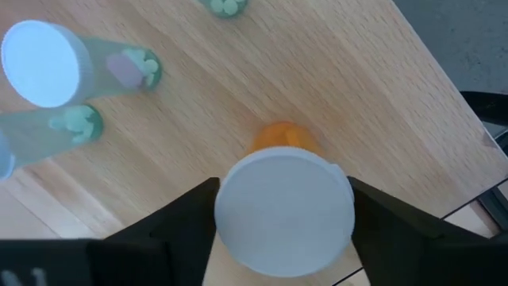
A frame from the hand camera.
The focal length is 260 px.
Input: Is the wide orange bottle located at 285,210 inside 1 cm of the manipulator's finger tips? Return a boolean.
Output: False
